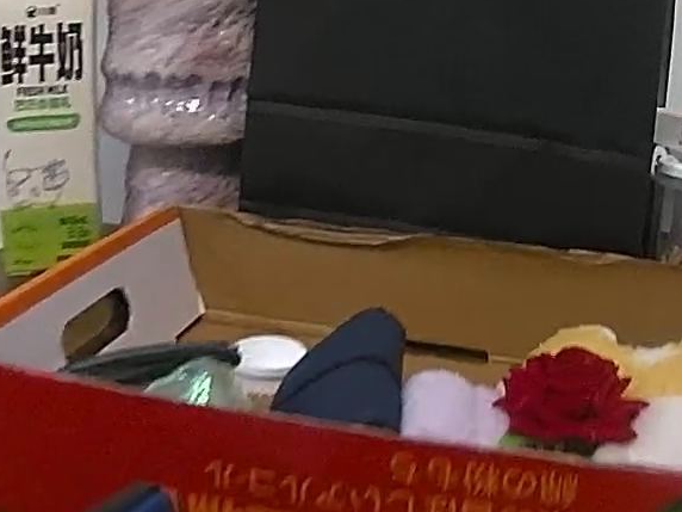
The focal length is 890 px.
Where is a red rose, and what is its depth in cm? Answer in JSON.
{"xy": [568, 401], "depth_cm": 32.4}
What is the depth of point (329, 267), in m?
0.496
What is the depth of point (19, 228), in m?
0.552
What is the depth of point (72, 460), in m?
0.291
